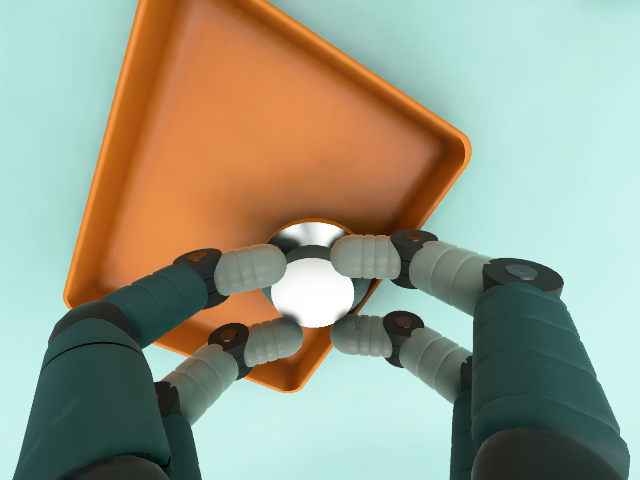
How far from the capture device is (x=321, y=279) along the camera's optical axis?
0.117 meters

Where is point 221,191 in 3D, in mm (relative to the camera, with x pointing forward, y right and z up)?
(144, -48, 24)

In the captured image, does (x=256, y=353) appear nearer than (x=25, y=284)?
Yes

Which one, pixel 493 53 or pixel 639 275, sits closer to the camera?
pixel 493 53

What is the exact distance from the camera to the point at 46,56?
0.123 m

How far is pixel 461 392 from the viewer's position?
93 millimetres

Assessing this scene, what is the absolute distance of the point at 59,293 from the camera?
0.555 ft

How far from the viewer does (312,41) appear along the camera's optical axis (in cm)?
10.1

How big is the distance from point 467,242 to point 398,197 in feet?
0.160

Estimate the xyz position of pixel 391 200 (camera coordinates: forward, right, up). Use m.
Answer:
(0.146, 0.036, 0.020)

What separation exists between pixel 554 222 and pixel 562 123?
50 mm

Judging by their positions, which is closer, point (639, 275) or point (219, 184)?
point (219, 184)

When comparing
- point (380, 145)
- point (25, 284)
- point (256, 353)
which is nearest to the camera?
point (256, 353)

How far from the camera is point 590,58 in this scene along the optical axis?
4.95 inches

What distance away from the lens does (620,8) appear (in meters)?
0.119

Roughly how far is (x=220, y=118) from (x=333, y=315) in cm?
10.0

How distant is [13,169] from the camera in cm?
14.1

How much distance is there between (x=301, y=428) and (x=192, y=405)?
15.3cm

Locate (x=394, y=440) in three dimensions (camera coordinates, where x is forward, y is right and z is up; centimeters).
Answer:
(22.4, 5.7, -15.4)

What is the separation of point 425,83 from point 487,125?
3.6 centimetres

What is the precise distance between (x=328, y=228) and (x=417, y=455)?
0.719 ft

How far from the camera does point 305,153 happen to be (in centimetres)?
13.7

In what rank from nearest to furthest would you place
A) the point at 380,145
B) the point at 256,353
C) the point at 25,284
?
1. the point at 256,353
2. the point at 380,145
3. the point at 25,284
